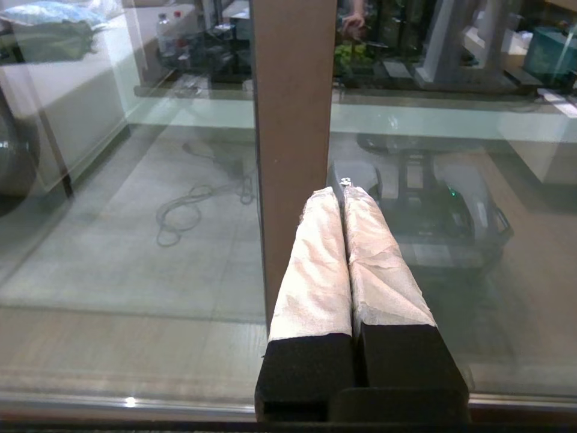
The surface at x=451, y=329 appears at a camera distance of 61.2 centimetres.
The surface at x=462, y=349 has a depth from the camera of 58.8 centimetres.
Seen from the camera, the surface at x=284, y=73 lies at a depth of 23.5 centimetres.
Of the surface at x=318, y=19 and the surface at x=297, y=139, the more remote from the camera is the surface at x=297, y=139.
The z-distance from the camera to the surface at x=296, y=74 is 23.5 centimetres.
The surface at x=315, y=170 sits 27.3 centimetres from the camera.
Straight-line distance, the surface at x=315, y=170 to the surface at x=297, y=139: 2.6 centimetres.
